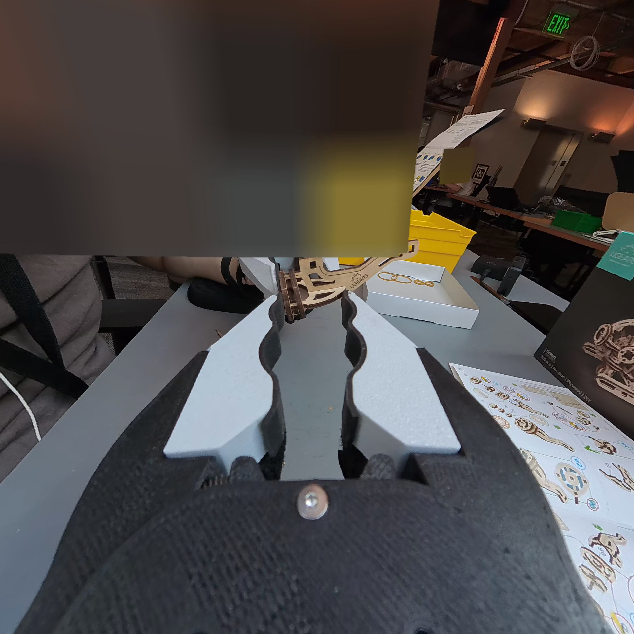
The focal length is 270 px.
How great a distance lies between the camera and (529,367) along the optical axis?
1.135 feet

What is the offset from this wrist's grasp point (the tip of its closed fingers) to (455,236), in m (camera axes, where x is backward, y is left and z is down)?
(-0.392, -0.286, -0.152)

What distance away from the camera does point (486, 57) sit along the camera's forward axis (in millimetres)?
3906

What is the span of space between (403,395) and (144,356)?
28.3 cm

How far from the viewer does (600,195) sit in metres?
2.441

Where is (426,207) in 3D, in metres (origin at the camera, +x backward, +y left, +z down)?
(-4.057, -1.675, -1.670)

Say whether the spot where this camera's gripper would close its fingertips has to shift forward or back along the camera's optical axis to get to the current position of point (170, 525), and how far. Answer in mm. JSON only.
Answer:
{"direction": "back", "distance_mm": 106}

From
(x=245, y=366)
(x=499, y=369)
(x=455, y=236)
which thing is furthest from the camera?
(x=455, y=236)

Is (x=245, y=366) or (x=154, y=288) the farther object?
(x=154, y=288)

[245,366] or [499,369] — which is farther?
[499,369]

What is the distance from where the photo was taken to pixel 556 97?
4.773 meters

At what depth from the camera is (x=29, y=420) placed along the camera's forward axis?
0.209m

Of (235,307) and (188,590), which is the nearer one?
(188,590)

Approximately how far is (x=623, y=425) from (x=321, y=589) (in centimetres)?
37.6

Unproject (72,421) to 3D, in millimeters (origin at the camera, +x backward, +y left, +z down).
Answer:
(-205, 189, 81)

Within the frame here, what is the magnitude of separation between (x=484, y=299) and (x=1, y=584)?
0.640m

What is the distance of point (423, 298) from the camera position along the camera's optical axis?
48.3 cm

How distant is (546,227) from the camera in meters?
1.723

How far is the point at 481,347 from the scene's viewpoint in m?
0.373

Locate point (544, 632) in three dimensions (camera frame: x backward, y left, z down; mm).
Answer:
(-37, -31, 44)

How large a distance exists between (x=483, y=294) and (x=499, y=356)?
23.1cm

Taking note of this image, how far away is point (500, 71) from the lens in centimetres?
498.7

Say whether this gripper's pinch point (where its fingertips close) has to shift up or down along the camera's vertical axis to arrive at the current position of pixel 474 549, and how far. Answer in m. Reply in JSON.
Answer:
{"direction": "down", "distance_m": 0.052}

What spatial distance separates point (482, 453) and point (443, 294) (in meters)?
0.500

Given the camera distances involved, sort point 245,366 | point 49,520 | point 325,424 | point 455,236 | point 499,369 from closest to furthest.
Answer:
1. point 245,366
2. point 49,520
3. point 325,424
4. point 499,369
5. point 455,236

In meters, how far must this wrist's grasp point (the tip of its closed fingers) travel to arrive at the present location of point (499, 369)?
0.303

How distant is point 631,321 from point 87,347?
0.550 m
